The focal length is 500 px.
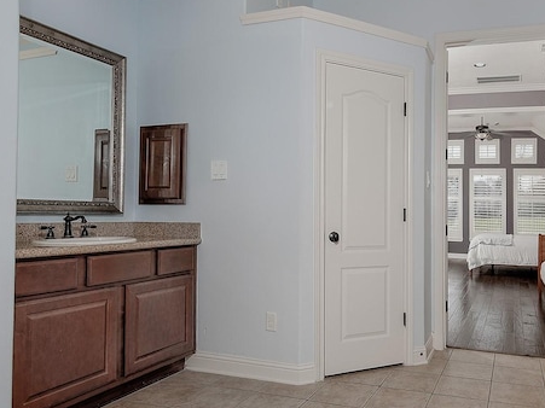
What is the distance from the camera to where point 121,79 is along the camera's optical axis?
3546 millimetres

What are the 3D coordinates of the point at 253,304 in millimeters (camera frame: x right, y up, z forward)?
(-121, -648, 3219)

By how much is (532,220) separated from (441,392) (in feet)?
27.4

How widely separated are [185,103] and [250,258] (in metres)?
1.16

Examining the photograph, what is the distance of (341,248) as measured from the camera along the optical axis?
321 cm

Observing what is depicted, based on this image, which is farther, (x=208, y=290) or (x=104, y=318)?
(x=208, y=290)

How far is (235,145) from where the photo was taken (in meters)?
3.32

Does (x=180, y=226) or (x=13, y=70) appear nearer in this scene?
(x=13, y=70)

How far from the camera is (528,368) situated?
327 cm

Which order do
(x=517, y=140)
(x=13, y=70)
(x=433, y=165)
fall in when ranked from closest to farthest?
(x=13, y=70), (x=433, y=165), (x=517, y=140)

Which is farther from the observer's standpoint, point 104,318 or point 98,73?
point 98,73

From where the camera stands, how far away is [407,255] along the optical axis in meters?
3.37

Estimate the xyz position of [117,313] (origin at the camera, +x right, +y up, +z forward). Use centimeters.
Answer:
(-83, -59, 276)

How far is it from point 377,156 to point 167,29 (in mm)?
1711

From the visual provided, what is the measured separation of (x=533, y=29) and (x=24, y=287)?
3.67 m

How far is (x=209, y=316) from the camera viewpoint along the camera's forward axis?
336cm

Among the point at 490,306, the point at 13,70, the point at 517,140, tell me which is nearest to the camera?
the point at 13,70

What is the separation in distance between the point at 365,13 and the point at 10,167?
308cm

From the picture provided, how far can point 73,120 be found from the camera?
324cm

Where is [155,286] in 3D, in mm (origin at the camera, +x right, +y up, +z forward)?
(-692, -494, 3042)

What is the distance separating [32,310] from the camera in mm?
2302

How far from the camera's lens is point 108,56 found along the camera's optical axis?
136 inches

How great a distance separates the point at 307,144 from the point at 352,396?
1529 mm
